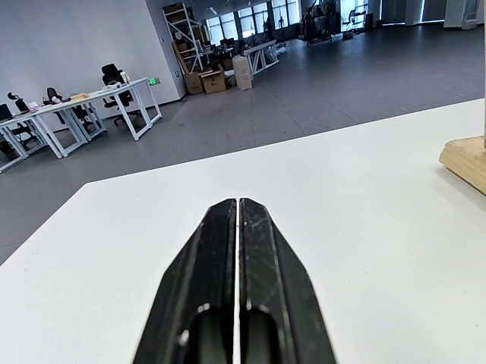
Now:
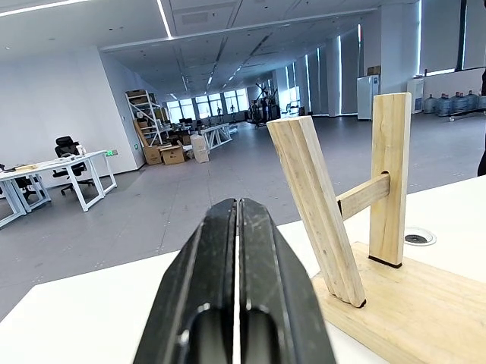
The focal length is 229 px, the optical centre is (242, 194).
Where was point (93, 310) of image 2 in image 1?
[135, 204]
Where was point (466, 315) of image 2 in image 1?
out of view
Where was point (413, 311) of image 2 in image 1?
out of view
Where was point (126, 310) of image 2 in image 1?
[166, 205]
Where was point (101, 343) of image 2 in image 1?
[142, 231]
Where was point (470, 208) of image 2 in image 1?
out of view
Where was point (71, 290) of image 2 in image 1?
[116, 188]
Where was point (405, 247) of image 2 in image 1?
out of view
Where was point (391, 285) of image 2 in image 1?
out of view
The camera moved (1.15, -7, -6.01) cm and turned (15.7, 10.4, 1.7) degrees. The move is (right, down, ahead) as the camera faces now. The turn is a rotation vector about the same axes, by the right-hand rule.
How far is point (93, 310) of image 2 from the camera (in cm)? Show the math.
Match in image 1: (135, 204)
Lens distortion: small
Without the rotation = (135, 204) rotated by (-15.7, -10.4, -1.7) degrees = (72, 279)
Shift in y = 279 − 310 = -31 px
Pixels from centre = 279 − 194 = 85 px
Depth = (focal length × move down − pixels from centre × move ahead) / shift = (229 × (-7) − 85 × (-6.01)) / (-31) = (-1603 − (-510.85)) / (-31) = -1092.15 / (-31) = 35.2 cm
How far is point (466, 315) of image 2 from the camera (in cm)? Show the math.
Match in image 1: out of view, so can't triangulate
Depth by eye ≈ 21.9 cm
